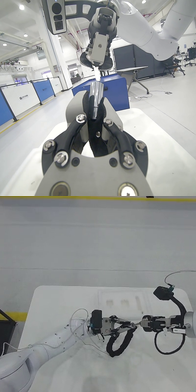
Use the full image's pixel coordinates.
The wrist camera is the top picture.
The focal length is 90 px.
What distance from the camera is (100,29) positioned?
0.14 m

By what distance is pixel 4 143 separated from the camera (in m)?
1.61

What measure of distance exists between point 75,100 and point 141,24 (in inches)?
13.19

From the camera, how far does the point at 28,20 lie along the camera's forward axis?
12.422 feet

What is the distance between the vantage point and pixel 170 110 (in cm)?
151.2

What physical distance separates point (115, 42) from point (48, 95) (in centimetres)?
546.6

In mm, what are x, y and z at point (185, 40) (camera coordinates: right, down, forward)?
(5500, -3648, 5269)

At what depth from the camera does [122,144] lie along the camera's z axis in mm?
69

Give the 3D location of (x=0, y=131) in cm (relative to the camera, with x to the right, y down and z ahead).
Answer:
(-276.3, 93.7, 221.9)

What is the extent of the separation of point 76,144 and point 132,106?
6.874ft

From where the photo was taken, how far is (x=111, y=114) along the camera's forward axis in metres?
0.10

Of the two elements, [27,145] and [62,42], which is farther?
[62,42]

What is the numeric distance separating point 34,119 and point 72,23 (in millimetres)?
5972

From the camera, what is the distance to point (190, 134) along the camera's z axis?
0.97 metres

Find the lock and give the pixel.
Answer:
(95,101)

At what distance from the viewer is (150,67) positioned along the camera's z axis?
393.6 centimetres

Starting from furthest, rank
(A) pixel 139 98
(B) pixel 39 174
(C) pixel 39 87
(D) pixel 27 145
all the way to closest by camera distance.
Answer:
(C) pixel 39 87
(A) pixel 139 98
(D) pixel 27 145
(B) pixel 39 174

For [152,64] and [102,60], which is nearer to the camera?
[102,60]

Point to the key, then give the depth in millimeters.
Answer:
(97,73), 146 millimeters
